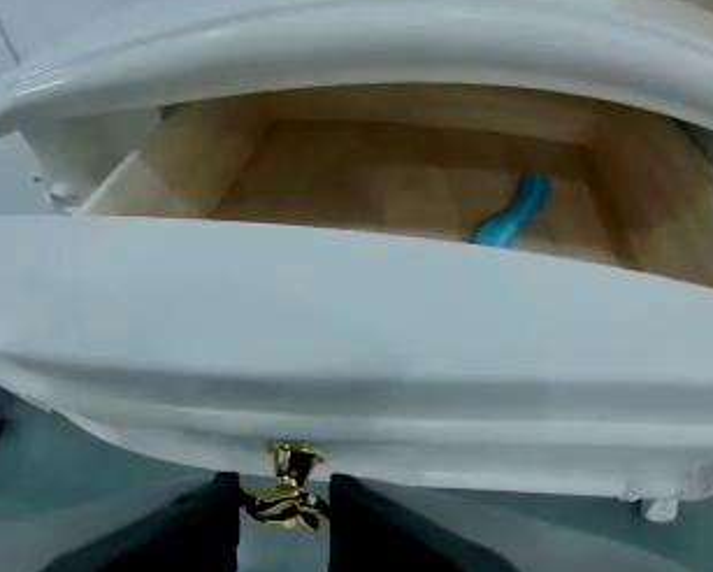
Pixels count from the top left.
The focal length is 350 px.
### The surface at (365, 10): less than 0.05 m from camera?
No

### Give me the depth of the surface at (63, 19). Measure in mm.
The camera is 446 mm from the surface at (63, 19).

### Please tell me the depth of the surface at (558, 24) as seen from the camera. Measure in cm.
Maybe 9.7 cm.

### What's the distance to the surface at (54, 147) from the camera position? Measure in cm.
Close to 19.1 cm.

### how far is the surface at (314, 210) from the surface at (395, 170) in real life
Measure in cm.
It's about 6.8 cm.

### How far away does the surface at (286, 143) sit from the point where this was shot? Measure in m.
I'd estimate 0.277 m.

